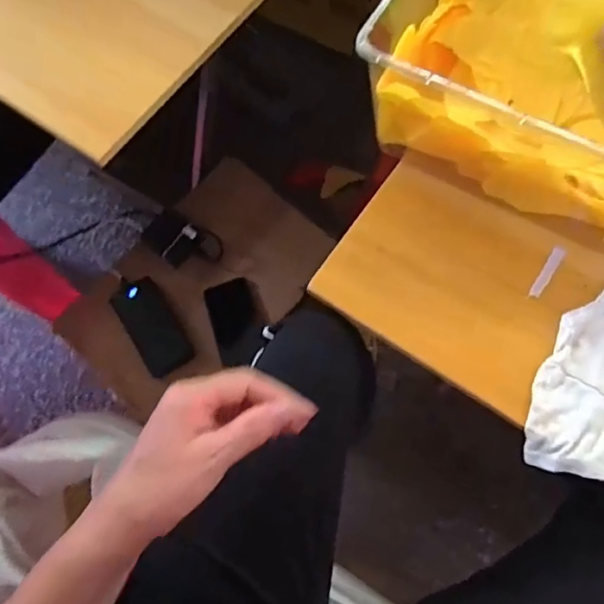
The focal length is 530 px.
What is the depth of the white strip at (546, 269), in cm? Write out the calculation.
Endpoints: (561, 248), (532, 298)
Physical size ≈ 5.5 cm
Size in pixels = √((561 − 532)² + (298 − 248)²) = 58 px
Depth = focal length × physical size ÷ size in pixels = 530 × 5.5 ÷ 58 = 50.3 cm
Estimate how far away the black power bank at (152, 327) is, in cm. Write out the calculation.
Endpoints: (123, 279), (176, 370)
Physical size ≈ 16.8 cm
Size in pixels = √((176 − 123)² + (370 − 279)²) = 105 px
Depth = focal length × physical size ÷ size in pixels = 530 × 16.8 ÷ 105 = 84.8 cm
